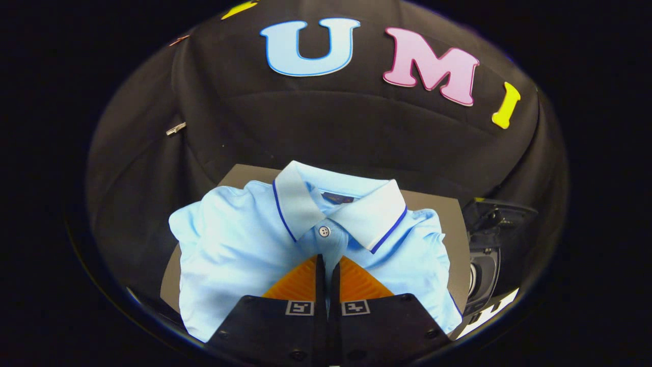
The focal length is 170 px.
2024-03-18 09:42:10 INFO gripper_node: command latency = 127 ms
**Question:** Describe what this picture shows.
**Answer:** A wide-angle view shows a gripper with orange fingers in front of a folded light blue collared shirt, with colourful letters U, M and I on black fabric behind it.

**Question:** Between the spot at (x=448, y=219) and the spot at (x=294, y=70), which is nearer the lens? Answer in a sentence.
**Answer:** Looking at the spot at (x=294, y=70) and the spot at (x=448, y=219), what sits nearer the lens is the spot at (x=448, y=219).

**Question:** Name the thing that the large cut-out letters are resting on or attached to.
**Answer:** Black fabric

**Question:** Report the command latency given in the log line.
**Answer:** The command latency is 127 ms.

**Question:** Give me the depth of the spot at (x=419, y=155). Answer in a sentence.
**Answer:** In camera coordinates, the spot at (x=419, y=155) has a depth of 62.0 cm.

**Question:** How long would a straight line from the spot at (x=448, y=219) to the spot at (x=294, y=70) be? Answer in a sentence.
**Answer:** distance from the spot at (x=448, y=219) to the spot at (x=294, y=70) is roughly 62.7 cm

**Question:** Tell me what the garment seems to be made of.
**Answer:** It seems to be made of soft woven or knitted fabric.

